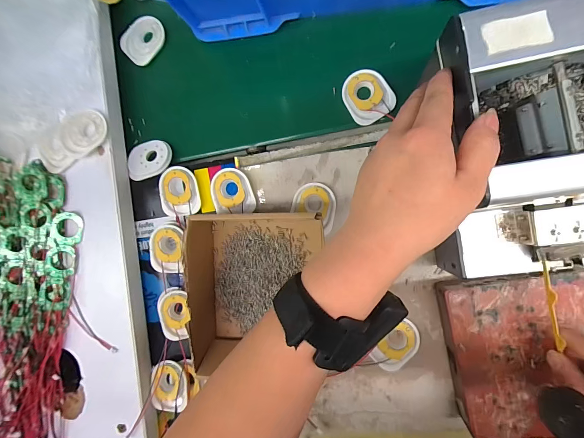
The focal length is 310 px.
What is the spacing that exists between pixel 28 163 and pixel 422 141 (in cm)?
41.5

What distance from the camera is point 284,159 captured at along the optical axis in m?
0.347

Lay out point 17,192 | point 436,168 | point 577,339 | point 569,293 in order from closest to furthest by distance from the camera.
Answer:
1. point 436,168
2. point 577,339
3. point 569,293
4. point 17,192

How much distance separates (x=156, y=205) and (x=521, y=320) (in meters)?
0.399

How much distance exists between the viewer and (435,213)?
0.167m

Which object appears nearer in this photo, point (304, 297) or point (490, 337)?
point (304, 297)

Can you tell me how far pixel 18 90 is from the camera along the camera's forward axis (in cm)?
34.1

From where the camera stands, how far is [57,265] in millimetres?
361

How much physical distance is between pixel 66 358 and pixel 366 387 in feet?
1.166

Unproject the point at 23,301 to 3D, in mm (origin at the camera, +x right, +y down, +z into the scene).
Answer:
(-313, 96, 360)

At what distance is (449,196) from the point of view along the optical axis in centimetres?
16.5

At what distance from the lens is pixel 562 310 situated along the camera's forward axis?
0.274 m

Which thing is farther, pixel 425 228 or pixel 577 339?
pixel 577 339

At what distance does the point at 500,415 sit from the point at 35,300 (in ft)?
1.640

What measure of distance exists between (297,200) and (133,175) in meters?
0.201

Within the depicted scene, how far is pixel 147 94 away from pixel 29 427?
0.439 m

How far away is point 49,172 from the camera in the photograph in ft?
1.161

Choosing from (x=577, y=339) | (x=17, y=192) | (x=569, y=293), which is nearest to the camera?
(x=577, y=339)

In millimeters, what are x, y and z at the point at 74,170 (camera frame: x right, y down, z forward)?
(-247, -55, 351)

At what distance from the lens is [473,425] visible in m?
0.287

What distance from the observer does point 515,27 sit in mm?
183

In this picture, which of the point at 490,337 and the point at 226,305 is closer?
the point at 490,337

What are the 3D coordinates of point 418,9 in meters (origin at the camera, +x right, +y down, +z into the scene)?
(0.138, -0.230, 0.338)
